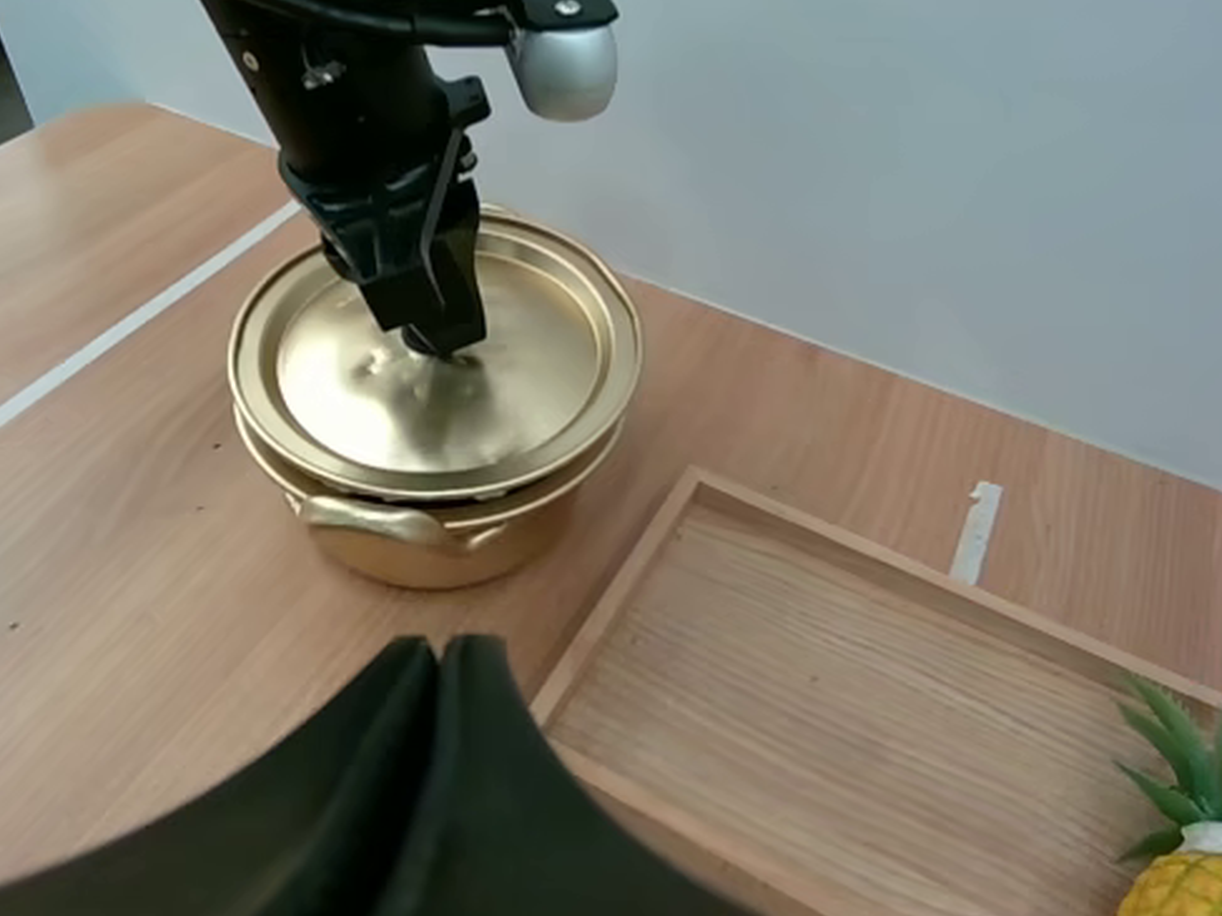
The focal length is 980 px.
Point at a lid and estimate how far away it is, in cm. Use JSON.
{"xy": [387, 422], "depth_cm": 38.9}
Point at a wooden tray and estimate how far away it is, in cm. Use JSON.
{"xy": [866, 744], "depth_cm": 37.1}
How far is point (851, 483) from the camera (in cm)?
48.1
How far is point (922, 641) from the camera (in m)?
0.404
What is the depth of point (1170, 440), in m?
0.485
